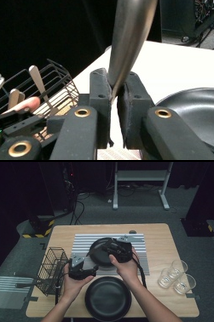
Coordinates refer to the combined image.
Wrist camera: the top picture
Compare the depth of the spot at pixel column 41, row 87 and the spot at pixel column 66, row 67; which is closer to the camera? That's the spot at pixel column 41, row 87.
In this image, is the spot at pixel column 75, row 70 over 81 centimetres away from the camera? yes
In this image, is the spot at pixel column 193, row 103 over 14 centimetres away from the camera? yes
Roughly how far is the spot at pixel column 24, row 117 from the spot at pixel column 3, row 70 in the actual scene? 94.2 centimetres
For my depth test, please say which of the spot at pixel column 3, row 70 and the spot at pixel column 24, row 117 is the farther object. The spot at pixel column 3, row 70 lies farther out.
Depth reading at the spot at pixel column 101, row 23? Roughly 142.2 centimetres from the viewpoint.
